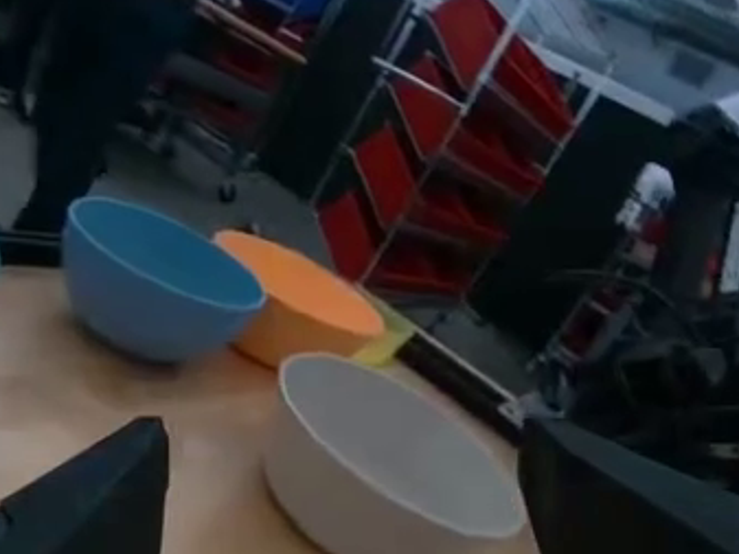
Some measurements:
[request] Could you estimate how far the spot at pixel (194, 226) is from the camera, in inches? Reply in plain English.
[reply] In this image, the depth of the spot at pixel (194, 226) is roughly 137.8 inches.
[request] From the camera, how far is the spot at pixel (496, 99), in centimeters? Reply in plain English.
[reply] In camera coordinates, the spot at pixel (496, 99) has a depth of 298.7 centimeters.
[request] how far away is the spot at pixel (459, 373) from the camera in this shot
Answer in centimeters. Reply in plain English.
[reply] The camera is separated from the spot at pixel (459, 373) by 83.6 centimeters.
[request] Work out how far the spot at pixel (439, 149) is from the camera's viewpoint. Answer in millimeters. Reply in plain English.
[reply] The spot at pixel (439, 149) has a depth from the camera of 2975 millimeters.
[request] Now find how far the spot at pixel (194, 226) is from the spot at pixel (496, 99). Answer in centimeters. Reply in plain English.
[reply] The spot at pixel (496, 99) and the spot at pixel (194, 226) sit about 154.2 centimeters from each other.
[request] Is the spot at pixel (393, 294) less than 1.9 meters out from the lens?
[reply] No.
